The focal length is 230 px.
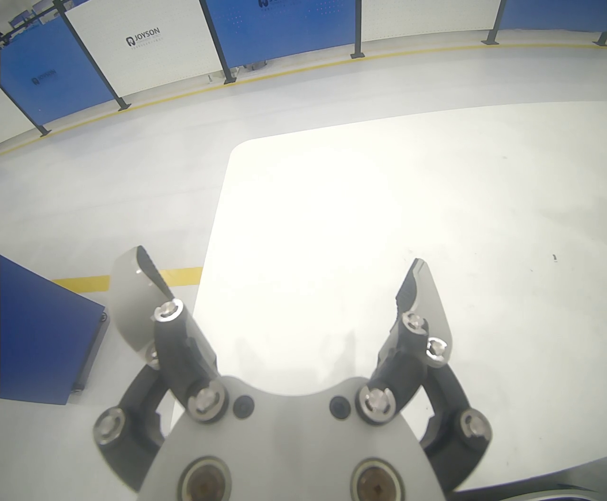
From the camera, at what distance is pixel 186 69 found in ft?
8.808

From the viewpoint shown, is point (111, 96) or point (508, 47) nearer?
point (508, 47)

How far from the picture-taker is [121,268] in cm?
9.0

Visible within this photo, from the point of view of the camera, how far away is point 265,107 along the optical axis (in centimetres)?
211.7

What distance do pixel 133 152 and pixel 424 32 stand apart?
329.7 centimetres

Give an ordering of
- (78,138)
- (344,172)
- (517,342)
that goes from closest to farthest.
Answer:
1. (517,342)
2. (344,172)
3. (78,138)

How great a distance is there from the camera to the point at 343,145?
1.541 feet

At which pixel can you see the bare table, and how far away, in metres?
(379, 200), 0.372 metres

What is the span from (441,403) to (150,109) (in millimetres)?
3611

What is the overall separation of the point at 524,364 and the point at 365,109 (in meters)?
2.039

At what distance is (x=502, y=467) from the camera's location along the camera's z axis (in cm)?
17.3

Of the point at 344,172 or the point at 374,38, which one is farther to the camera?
the point at 374,38

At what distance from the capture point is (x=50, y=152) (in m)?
2.569

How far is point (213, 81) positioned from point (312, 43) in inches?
51.65

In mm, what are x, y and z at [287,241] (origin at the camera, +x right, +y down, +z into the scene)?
(-11, -14, 357)

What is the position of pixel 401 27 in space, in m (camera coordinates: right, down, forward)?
(1.146, -2.393, 2.261)

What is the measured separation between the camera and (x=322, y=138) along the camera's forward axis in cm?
49.6

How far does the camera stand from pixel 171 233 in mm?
1368
